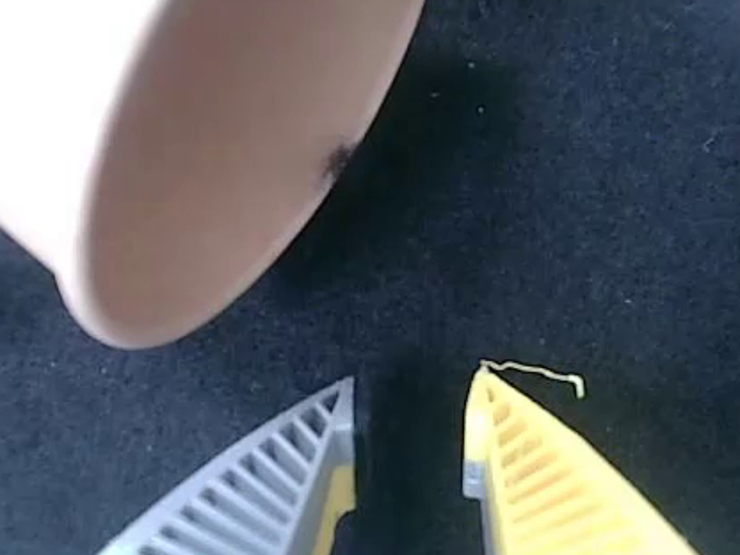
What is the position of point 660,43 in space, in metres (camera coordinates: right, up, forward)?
(0.051, 0.041, 0.139)

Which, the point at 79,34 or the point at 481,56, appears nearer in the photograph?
the point at 79,34

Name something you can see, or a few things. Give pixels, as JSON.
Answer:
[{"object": "printed paper cup", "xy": [191, 75]}]

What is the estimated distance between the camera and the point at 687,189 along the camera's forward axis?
0.136 meters

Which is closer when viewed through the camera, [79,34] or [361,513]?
[79,34]

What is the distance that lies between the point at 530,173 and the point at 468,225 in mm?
14

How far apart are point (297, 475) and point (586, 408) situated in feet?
0.179

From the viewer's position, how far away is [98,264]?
8.3cm

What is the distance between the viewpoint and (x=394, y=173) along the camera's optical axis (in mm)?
143

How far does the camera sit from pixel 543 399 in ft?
0.444

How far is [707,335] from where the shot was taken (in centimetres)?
13.3

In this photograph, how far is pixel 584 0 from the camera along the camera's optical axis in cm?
14.1

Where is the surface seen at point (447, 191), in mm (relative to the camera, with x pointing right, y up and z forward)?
(14, 15, 141)

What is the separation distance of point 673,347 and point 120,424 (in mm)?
96

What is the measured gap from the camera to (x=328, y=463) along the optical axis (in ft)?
0.355

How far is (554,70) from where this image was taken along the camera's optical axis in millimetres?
141

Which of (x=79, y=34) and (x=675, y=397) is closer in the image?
(x=79, y=34)

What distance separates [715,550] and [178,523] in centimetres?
8.7
